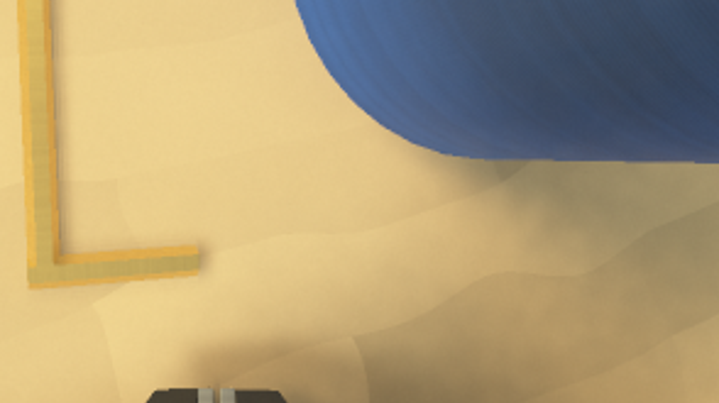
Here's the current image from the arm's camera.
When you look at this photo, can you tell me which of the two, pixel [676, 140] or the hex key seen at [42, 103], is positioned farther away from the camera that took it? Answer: The hex key seen at [42, 103]
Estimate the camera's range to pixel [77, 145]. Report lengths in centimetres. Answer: 11.8 centimetres
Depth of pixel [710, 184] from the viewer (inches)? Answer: 6.4 inches
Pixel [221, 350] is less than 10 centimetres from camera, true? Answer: No
